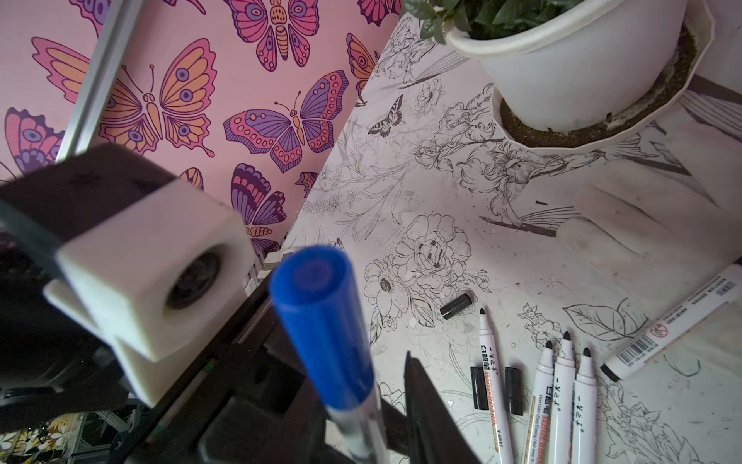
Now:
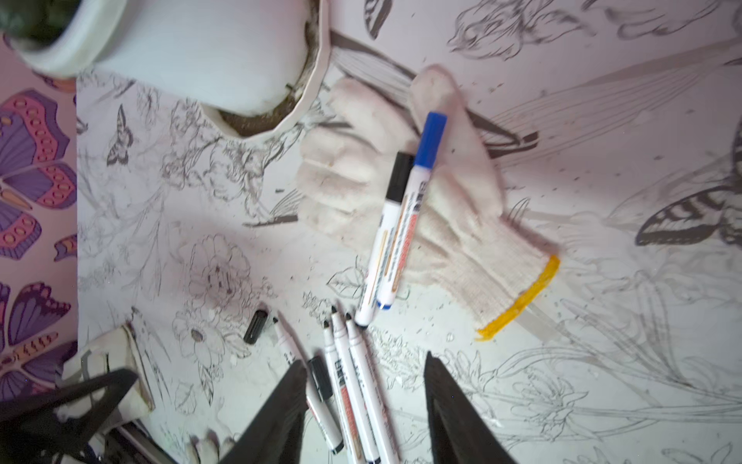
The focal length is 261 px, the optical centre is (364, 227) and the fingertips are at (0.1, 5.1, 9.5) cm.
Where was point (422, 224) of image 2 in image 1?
out of view
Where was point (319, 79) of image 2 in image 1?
[653, 117]
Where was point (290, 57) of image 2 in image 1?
[632, 91]
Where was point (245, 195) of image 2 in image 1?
[496, 194]
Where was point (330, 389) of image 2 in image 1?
[520, 408]
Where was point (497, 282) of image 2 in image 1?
out of view
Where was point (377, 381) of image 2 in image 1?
[597, 439]
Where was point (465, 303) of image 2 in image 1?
out of view
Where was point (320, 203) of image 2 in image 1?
[604, 231]
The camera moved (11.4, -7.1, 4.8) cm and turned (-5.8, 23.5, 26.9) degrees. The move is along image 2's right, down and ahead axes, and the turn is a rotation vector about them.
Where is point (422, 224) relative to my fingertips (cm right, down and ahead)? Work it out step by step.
Match in image 1: out of view, so can't triangulate
Depth by eye: about 19.6 cm
Right of the camera = (x - centre x) * depth / focal length = (422 - 364) * 19.6 / 261 = 4.4 cm
Down from the camera = (y - centre y) * depth / focal length = (224 - 227) * 19.6 / 261 = -0.2 cm
From the fingertips = (right, down, depth) - fingertips = (4.4, -0.2, 19.6) - (0.1, 5.1, 9.5) = (4.3, -5.3, 10.1) cm
Would closing now pinch that exact spot? no
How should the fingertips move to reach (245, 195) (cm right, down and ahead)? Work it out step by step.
Match in image 1: (496, 194)
Lens distortion: small
Corrected for the turn = (496, 194) rotated by (5.8, -23.5, -26.9) degrees = (352, 143)
Disparity in x = 352 - 245 = 107 px
Pixels from centre = 352 - 364 = -12 px
Depth = (focal length * move right - pixels from centre * move ahead) / disparity = (261 * 11.4 - (-12) * 4.8) / 107 = (2975.4 - (-57.6)) / 107 = 3033 / 107 = 28.3 cm
Right of the camera: about -12.9 cm
Down from the camera: about -3.2 cm
From the fingertips = (right, down, depth) - fingertips = (-12.9, -3.2, 28.3) - (0.1, 5.1, 9.5) = (-13.0, -8.3, 18.8) cm
Would closing now pinch that exact spot? no
